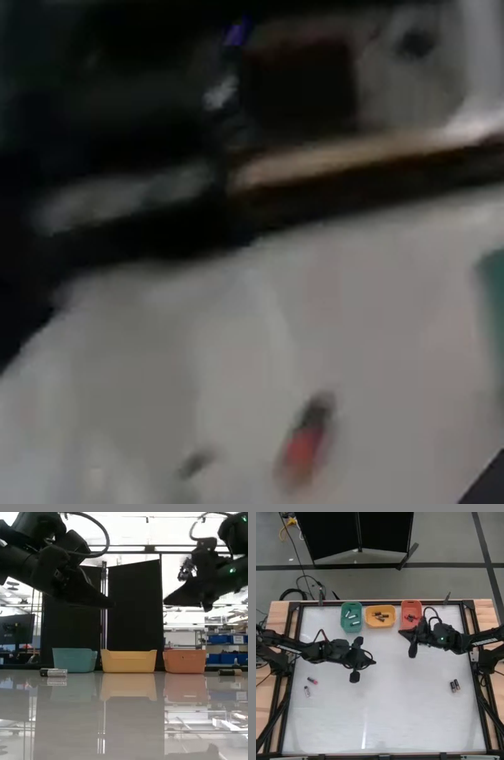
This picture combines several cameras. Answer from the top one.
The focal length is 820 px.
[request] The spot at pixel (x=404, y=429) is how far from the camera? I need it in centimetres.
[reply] approx. 37.9 cm
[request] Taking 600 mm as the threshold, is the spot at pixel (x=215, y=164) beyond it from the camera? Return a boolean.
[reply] false
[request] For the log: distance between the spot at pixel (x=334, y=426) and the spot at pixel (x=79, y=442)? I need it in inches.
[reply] approx. 5.0 in
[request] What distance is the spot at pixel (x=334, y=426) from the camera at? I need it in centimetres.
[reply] approx. 39.5 cm
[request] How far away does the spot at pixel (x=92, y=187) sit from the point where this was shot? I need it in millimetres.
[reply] approx. 256 mm
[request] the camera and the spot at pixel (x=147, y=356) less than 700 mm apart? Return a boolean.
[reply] true
